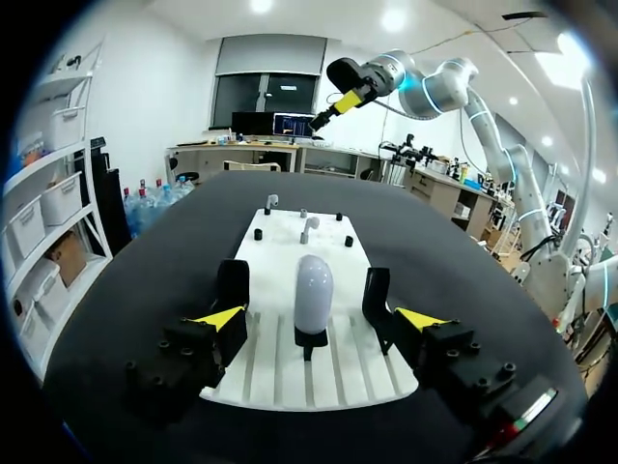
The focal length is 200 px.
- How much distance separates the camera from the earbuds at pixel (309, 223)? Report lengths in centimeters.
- 25.7 centimeters
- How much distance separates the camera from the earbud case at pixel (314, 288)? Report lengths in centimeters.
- 11.7 centimeters
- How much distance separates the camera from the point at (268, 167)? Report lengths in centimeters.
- 135.6 centimeters
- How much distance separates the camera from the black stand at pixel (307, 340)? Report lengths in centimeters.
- 11.5 centimeters
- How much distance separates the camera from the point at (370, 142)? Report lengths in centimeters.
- 257.6 centimeters
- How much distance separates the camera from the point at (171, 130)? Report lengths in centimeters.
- 179.8 centimeters
